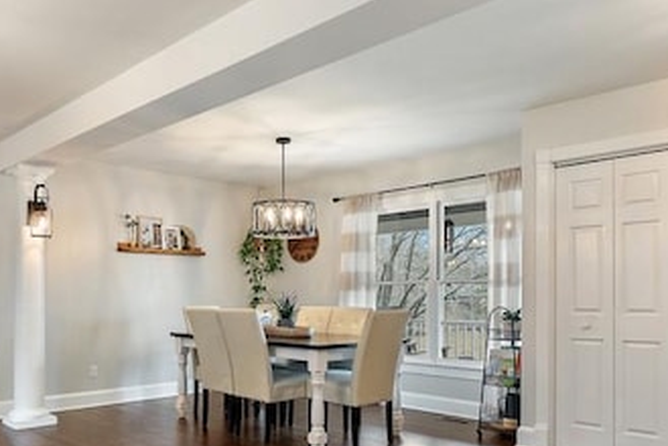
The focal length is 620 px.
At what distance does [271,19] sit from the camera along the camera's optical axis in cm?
281

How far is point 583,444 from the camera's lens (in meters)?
4.31

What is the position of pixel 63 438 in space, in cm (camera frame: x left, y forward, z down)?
(204, 428, 163)

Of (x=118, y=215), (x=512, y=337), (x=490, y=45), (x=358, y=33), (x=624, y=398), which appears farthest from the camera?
(x=118, y=215)

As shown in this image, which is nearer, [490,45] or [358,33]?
[358,33]

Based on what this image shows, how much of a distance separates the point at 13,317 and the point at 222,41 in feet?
11.7

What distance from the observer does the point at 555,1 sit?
120 inches

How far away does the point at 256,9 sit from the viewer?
9.48 ft

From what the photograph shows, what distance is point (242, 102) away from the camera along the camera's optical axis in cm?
433

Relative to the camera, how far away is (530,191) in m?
4.69

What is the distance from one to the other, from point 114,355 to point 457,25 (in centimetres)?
454

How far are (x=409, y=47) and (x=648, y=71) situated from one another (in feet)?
5.15

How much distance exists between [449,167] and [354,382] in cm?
259

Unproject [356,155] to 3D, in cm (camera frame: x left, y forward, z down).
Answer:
(-18, 605, -62)

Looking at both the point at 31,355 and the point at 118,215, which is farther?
the point at 118,215

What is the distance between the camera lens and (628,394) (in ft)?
13.7

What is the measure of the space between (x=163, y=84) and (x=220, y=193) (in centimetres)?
384

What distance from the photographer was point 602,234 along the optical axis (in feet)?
14.5

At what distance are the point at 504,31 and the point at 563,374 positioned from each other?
7.91ft

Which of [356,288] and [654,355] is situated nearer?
[654,355]

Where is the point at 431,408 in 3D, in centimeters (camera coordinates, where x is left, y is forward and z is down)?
(-91, 586, 179)

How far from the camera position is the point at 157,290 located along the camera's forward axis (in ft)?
21.2

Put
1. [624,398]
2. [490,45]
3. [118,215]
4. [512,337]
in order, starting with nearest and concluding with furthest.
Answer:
[490,45] < [624,398] < [512,337] < [118,215]
